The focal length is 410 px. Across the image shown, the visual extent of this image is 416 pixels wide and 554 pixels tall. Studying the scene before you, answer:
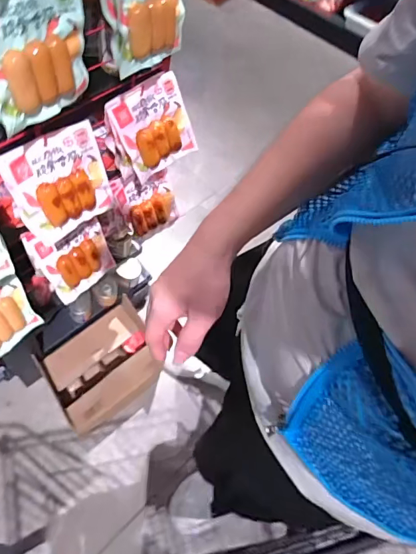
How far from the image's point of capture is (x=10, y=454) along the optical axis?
1.23 metres

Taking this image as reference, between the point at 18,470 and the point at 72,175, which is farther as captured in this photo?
the point at 18,470

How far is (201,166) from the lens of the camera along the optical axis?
173.5 cm

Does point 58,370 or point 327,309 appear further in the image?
point 58,370

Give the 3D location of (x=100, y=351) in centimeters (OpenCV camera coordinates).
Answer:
(-31.4, 19.1, 122.3)

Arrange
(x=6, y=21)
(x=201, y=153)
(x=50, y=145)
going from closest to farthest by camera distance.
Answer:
1. (x=6, y=21)
2. (x=50, y=145)
3. (x=201, y=153)

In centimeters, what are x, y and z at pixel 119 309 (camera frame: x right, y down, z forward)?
(-27.5, 8.0, 127.2)

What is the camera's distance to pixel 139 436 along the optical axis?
1323 mm

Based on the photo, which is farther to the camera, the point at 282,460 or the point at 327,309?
the point at 282,460

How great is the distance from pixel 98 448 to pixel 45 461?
146 millimetres

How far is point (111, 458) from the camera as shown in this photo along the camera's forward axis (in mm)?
1284

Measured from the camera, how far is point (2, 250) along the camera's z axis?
0.52 meters

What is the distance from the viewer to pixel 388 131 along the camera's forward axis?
0.43 metres

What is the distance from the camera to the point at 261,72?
2109mm

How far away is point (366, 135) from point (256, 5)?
2.55 meters

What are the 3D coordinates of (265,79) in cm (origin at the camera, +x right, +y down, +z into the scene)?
(32.0, -108.6, 208.4)

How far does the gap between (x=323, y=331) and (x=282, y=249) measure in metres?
0.10

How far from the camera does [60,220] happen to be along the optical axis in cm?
55.5

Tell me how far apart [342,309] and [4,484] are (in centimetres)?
117.9

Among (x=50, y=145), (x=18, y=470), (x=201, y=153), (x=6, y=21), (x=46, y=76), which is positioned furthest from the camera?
(x=201, y=153)

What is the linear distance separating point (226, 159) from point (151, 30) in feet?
4.61

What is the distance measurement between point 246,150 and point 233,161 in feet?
0.35

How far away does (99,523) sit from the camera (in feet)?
4.03
